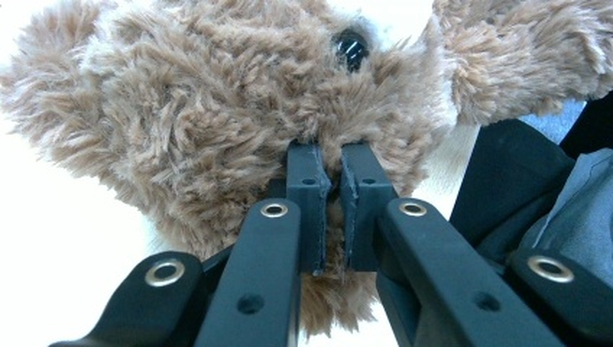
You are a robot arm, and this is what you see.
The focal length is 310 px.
1. distance camera the surface at <227, 204>
11.3 centimetres from the camera.
2. Where along the depth axis is the surface at <492, 233>, counting from the camera?
Approximately 24.7 centimetres.
3. From the surface at <492, 233>, how far is the surface at <136, 139>?
Best guess: 25.5 centimetres.
4. Please give distance of the surface at <370, 28> from the surface at <489, 145>.
Looks like 24.3 centimetres.
5. Estimate how far the surface at <52, 330> lies from the surface at <227, 204> in the physical scene.
Roughly 8.0 centimetres.
6. Who's closer to the camera, the surface at <587, 123> or the surface at <370, 28>?
The surface at <370, 28> is in front.
